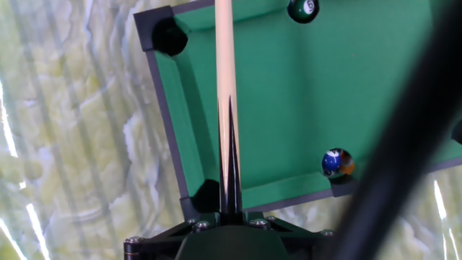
If you cut the picture in two and binned the half with the pool ball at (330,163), which half, left or right, did you bin? Right
Would the pool ball need a longer hook than the cue to pull it in to the camera? Yes
If a function returns true when its first argument is farther from the camera, does `check(the cue, the pool ball)` return true? No
In a horizontally flipped copy of this photo, is the pool ball to the right or left of the cue? Left
